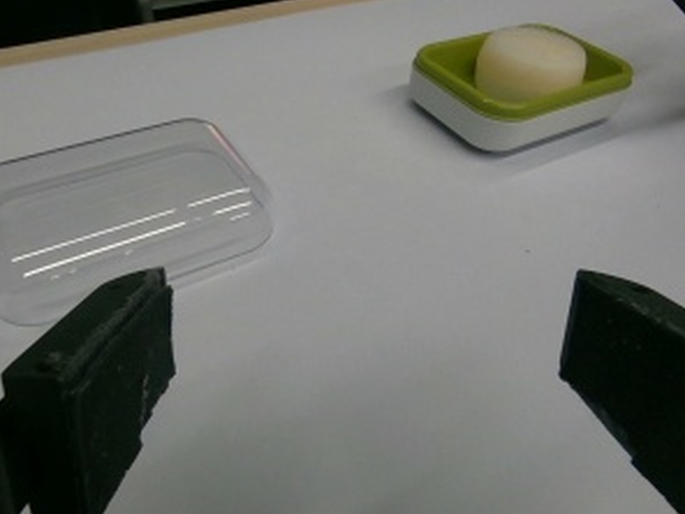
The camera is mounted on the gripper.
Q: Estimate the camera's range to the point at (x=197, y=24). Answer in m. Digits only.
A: 0.434
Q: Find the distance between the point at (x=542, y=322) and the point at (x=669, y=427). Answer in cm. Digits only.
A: 15.9
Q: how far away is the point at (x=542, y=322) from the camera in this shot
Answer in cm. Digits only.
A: 23.0
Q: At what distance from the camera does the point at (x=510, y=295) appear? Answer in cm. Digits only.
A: 24.0
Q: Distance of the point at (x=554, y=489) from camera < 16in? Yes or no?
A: Yes.
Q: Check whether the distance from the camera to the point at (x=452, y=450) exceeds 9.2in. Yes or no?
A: No.
